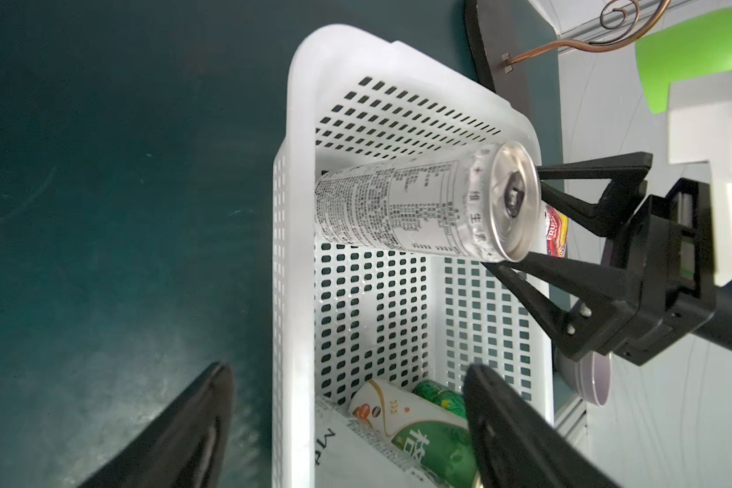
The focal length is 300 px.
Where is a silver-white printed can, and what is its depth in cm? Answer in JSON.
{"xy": [454, 201], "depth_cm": 13.6}
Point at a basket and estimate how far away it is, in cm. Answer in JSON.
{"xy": [394, 316], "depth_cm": 29.2}
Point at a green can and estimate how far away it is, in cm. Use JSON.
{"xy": [430, 390], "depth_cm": 28.3}
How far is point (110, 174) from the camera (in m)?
0.166
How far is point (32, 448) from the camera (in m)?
0.143
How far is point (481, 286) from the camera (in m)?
0.300
